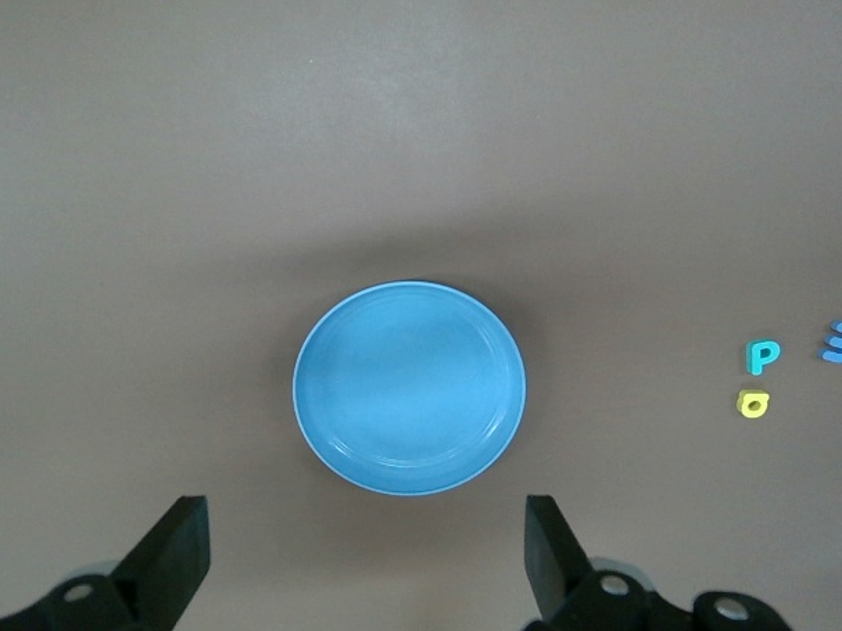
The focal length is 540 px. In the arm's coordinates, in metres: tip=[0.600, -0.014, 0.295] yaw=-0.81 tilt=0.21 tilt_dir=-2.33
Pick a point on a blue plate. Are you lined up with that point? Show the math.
Blue plate: pixel (408, 375)
Where the gripper would land: (385, 274)
Error right in the image: about 0.017 m
Error up in the image: about -0.089 m
Image right, in the arm's axes = (cos(yaw), sin(yaw)) = (cos(-0.81), sin(-0.81)) = (0.689, -0.724)
Image up, in the arm's axes = (-sin(yaw), cos(yaw)) = (0.724, 0.689)
Move = error right * image right + error up * image up = 0.017 * (0.689, -0.724) + (-0.089) * (0.724, 0.689) = (-0.053, -0.074) m
Goal = tip + move = (0.600, -0.014) + (-0.053, -0.074) = (0.547, -0.088) m
Length of the move = sqrt((-0.053)^2 + (-0.074)^2) = 0.091 m
Lined up (within 0.02 m)? 0.091 >= 0.02, so no
